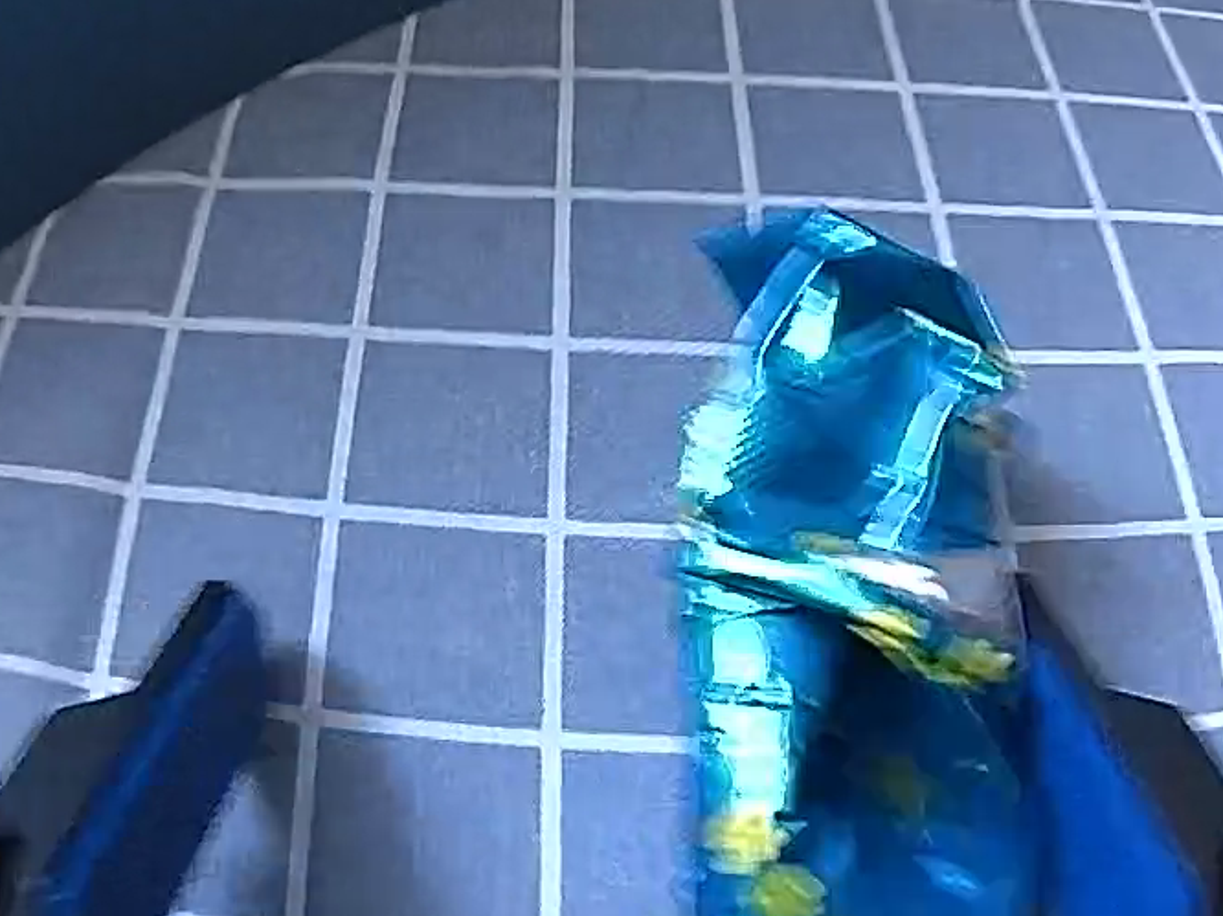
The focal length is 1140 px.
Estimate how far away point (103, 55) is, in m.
0.24
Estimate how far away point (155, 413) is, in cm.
14.2
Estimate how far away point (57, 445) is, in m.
0.14
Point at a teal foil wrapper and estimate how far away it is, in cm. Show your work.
Pixel: (849, 579)
Edge pixels: (685, 647), (1017, 610)
Apparent size = sqrt((1017 - 685)^2 + (647 - 610)^2) = 334 px
Real size: about 3.0 cm
Distance = focal length * real size / apparent size = 1140 * 3.0 / 334 = 10.2 cm
